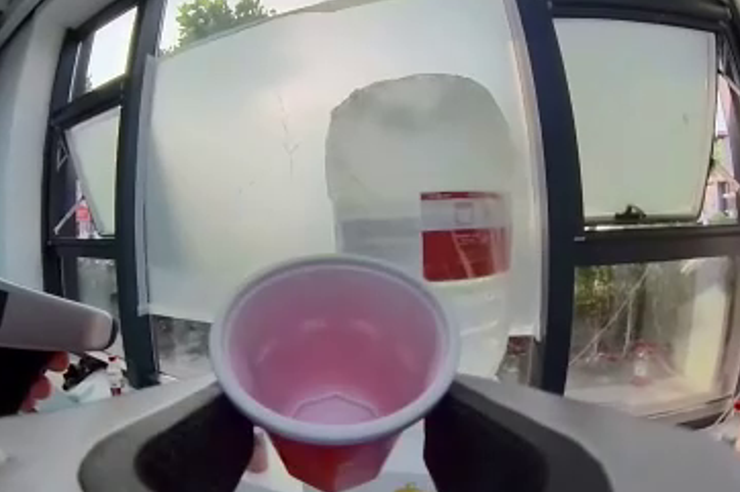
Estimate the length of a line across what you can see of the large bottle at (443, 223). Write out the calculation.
Actual size ≈ 21.4 cm
Edges: (337, 219), (510, 226)
Apparent size = √((510 − 337)² + (226 − 219)²) = 173 px
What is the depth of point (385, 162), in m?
0.352
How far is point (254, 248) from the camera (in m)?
1.137
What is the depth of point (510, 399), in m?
0.061
